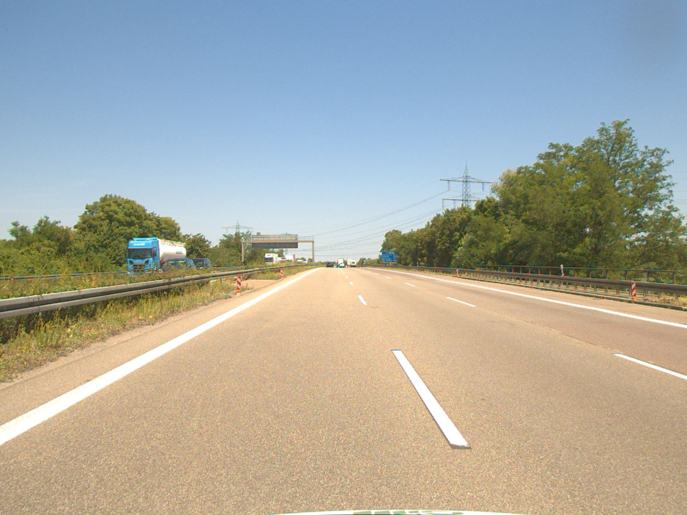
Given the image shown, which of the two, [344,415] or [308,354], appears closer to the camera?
[344,415]

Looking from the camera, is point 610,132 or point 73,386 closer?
point 73,386

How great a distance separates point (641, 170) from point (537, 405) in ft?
180

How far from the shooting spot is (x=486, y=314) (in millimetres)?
19376

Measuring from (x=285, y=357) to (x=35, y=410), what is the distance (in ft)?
13.9

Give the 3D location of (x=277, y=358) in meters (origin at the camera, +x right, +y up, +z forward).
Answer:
(-1.01, -1.46, 10.65)

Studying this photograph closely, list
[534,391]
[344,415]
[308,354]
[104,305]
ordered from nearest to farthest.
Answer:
[344,415]
[534,391]
[308,354]
[104,305]

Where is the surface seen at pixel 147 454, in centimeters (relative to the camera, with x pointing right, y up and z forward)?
(-153, -147, 549)

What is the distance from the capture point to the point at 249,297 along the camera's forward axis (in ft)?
85.9

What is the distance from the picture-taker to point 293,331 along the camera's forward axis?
14640 mm

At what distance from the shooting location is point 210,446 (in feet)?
18.7

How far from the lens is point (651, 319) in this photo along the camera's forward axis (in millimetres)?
17956

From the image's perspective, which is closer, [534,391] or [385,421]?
[385,421]

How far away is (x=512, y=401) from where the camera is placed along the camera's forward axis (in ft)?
24.5

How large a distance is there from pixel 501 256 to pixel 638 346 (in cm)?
5638

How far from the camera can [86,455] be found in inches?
216

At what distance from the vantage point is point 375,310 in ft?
67.1

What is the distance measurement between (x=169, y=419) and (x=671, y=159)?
199 ft

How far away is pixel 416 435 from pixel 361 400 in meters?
1.51

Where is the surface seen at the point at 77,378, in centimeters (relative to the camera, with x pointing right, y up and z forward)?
(-336, -146, 892)

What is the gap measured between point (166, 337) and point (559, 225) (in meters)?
51.3

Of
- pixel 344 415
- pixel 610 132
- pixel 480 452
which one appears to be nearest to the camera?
pixel 480 452

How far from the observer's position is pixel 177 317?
1824 cm
